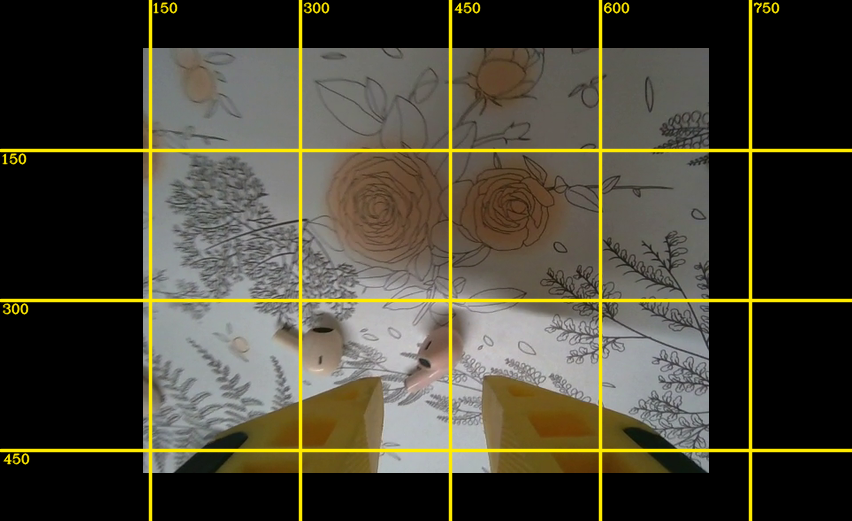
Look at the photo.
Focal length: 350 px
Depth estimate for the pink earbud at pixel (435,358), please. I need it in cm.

11.7

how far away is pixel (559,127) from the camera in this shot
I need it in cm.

9.8

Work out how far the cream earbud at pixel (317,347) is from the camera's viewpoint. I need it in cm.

12.6

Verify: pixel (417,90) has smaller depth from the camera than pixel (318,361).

yep

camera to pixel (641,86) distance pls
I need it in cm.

9.1

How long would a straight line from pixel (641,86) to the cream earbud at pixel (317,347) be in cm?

13.0

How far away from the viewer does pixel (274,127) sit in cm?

11.8

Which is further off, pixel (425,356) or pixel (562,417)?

pixel (425,356)

